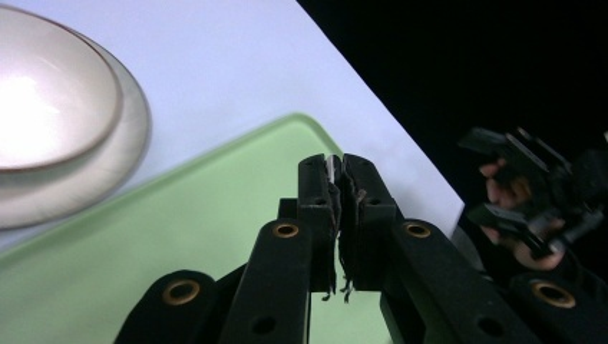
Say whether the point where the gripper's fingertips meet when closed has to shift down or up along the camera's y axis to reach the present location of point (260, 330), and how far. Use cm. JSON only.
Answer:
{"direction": "down", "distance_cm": 1.8}

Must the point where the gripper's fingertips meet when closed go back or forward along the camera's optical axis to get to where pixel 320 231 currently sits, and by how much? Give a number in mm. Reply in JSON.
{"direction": "back", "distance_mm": 34}

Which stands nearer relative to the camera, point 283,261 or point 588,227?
point 283,261

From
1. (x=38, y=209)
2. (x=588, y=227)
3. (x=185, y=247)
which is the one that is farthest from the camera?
(x=588, y=227)

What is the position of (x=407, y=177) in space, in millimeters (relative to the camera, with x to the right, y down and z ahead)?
(163, 7, 490)

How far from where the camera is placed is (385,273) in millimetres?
82

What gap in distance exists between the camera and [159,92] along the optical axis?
314mm

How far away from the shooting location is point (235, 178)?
311mm

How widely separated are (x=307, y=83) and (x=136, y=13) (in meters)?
0.231

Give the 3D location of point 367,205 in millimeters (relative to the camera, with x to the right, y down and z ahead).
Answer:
(16, 8, 79)

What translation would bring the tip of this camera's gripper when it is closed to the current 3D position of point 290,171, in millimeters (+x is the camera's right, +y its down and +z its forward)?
(-25, -9, 243)

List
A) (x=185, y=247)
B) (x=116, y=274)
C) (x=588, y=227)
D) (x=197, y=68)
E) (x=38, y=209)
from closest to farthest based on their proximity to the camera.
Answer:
1. (x=38, y=209)
2. (x=116, y=274)
3. (x=185, y=247)
4. (x=588, y=227)
5. (x=197, y=68)

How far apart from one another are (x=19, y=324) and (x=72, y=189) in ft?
0.274

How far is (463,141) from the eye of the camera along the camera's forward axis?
32.8 centimetres

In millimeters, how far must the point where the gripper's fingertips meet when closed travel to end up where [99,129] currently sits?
167

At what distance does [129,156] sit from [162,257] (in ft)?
0.269

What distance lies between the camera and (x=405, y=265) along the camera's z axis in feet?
0.212

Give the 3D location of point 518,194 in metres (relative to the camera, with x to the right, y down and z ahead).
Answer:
(0.230, 0.023, 0.331)

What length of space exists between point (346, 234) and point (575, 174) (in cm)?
32.4

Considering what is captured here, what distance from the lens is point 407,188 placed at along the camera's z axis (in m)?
0.475

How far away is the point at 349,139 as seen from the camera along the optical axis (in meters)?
0.452

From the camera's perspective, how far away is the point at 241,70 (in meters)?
0.398

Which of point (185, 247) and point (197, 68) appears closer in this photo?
point (185, 247)

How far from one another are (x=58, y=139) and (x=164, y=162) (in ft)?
0.296

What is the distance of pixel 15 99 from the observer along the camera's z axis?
7.83 inches

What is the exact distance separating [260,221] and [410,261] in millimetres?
251

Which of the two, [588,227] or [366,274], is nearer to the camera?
[366,274]
